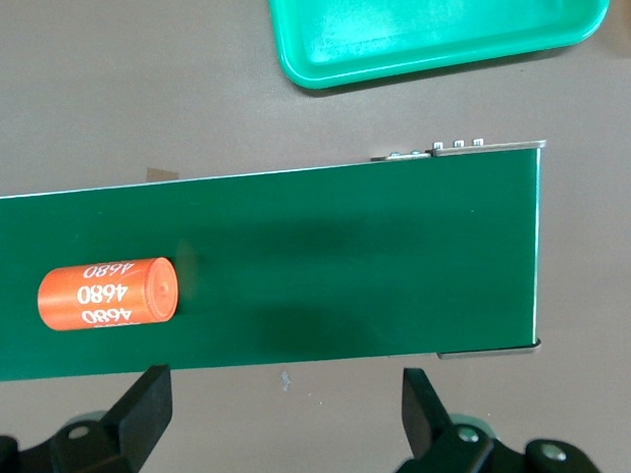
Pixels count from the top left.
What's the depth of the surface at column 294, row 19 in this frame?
12 inches
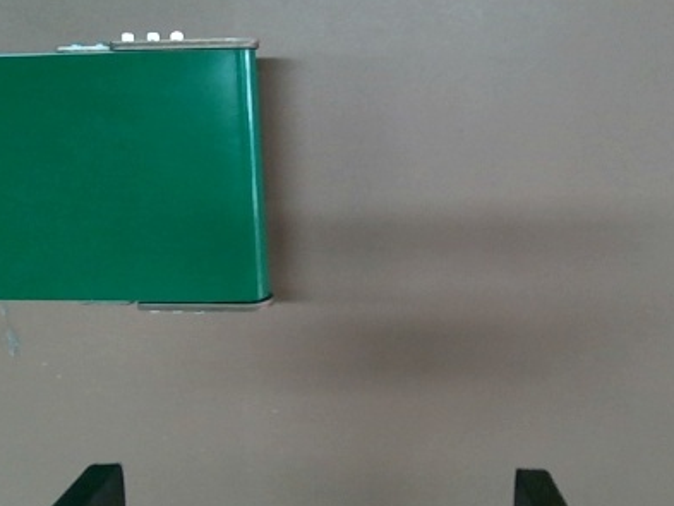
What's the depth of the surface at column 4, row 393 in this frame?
21 inches
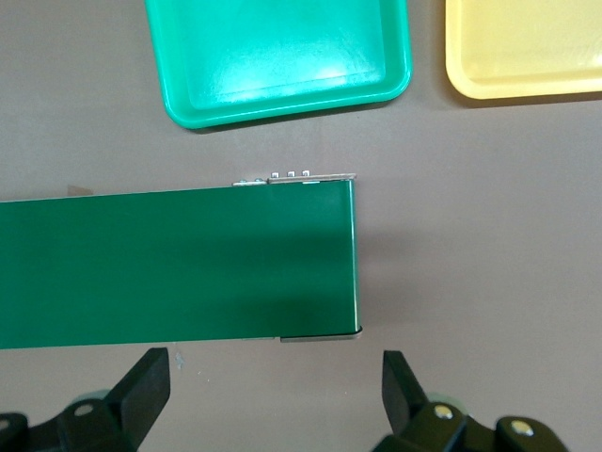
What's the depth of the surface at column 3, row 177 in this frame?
16 inches
